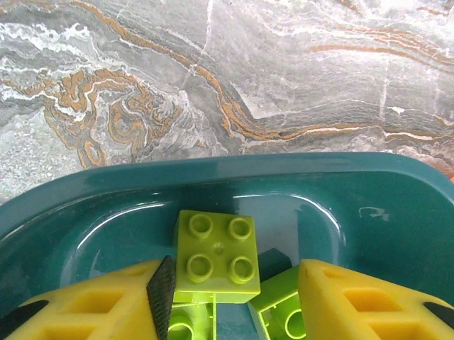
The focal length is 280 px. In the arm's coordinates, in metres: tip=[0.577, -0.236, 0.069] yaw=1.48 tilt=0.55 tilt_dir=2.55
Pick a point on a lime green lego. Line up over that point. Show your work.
Lime green lego: pixel (216, 247)
Where the gripper would land: (224, 263)
Offset right in the image ≈ -0.001 m
Offset up in the image ≈ 0.005 m
Image right, in the arm's axes = (cos(yaw), sin(yaw)) = (cos(1.48), sin(1.48)) = (0.091, 0.996)
Image up, in the arm's axes = (-sin(yaw), cos(yaw)) = (-0.996, 0.091)
Move = offset right × image right + offset up × image up = -0.001 × (0.091, 0.996) + 0.005 × (-0.996, 0.091) = (-0.005, -0.001) m
Target = tip + move = (0.577, -0.236) + (-0.005, -0.001) = (0.572, -0.237) m
Length of the move = √((-0.005)² + (-0.001)²) = 0.005 m
Lined up before the move (within 0.02 m)? 0.005 < 0.02, so yes
